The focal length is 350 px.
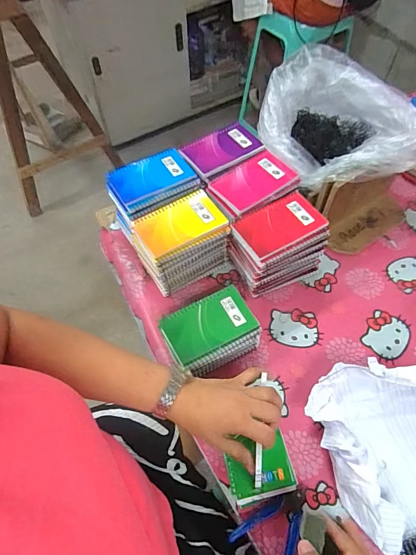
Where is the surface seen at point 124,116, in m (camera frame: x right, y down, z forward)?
(-0.395, -0.723, 1.829)

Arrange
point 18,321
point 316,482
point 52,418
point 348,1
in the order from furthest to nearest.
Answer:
point 348,1 → point 316,482 → point 18,321 → point 52,418

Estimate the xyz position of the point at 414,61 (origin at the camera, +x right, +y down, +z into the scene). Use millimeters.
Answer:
(945, -946, 1792)

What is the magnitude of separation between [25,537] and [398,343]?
0.57 metres

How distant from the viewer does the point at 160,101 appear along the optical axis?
1878 mm

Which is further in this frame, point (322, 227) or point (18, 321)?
point (322, 227)

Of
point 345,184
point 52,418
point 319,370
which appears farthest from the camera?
point 345,184

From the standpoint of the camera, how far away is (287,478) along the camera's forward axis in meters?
0.42

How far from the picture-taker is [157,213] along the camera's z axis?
0.60 meters

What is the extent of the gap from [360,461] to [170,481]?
0.28 metres

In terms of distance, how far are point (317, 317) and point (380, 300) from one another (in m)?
0.12

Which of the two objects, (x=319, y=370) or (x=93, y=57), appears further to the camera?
(x=93, y=57)

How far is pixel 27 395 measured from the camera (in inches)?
10.41

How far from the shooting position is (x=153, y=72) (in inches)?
68.52

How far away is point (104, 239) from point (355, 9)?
1.26 metres

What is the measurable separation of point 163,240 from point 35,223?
4.433 ft

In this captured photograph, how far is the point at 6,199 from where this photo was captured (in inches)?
68.17

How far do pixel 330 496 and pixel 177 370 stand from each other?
283mm

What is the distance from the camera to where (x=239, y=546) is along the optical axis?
0.47 m

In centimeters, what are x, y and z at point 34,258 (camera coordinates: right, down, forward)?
(-75.4, -5.5, 157.6)

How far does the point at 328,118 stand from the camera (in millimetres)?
758

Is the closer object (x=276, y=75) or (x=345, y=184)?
(x=345, y=184)

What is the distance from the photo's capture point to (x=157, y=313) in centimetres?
62.7
